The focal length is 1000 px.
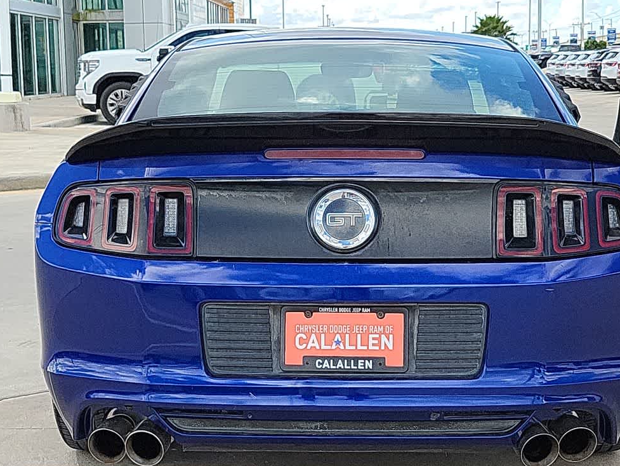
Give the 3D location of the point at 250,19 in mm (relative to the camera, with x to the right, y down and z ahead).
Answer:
(-3551, -12838, 60454)

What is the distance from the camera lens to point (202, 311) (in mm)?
2774

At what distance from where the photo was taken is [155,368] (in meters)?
2.79

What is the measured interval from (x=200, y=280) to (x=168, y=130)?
0.43 metres

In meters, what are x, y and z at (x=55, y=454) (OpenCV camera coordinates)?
(-0.94, 0.82, 3.74)

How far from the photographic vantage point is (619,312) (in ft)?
9.31

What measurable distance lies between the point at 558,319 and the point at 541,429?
1.03 feet

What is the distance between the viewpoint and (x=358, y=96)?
3862 mm

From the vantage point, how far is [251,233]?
2.80m

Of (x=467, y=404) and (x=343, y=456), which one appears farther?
(x=343, y=456)

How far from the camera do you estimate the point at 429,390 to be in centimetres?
273

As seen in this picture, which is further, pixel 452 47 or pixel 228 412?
pixel 452 47

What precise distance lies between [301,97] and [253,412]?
4.99 feet

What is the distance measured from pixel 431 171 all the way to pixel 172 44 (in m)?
16.5

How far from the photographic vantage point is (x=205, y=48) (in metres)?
4.22

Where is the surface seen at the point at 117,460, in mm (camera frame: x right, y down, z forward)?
(-566, 669, 2978)

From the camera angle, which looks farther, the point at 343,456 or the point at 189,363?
the point at 343,456

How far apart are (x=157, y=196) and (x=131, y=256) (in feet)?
0.61

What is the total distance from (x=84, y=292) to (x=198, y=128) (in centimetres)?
57

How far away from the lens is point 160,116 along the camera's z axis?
3.70 m

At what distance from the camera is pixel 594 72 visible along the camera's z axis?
40340 millimetres
